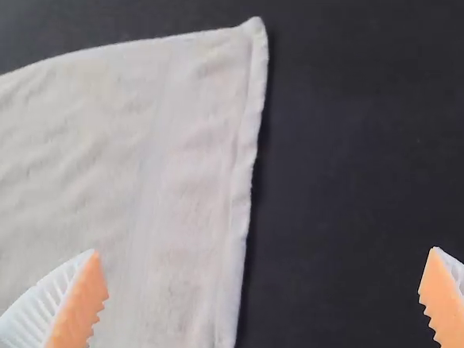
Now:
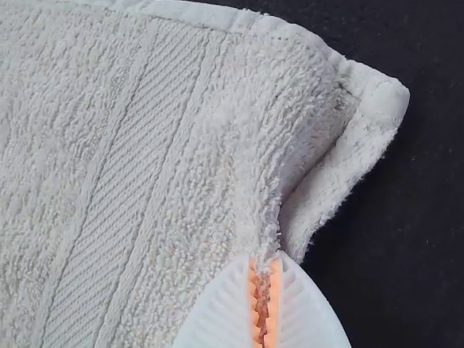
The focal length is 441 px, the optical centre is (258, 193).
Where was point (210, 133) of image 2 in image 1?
[196, 70]
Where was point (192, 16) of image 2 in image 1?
[179, 40]
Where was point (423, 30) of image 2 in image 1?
[266, 14]
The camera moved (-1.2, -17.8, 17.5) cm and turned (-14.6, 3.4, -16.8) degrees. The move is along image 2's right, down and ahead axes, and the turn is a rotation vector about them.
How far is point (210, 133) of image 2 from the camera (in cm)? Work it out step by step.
In image 1: (196, 70)
Lens distortion: too large to triangulate
Estimated depth ≈ 12.8 cm
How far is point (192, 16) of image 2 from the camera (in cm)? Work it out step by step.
In image 1: (179, 40)
Lens distortion: too large to triangulate
Estimated depth ≈ 13.7 cm
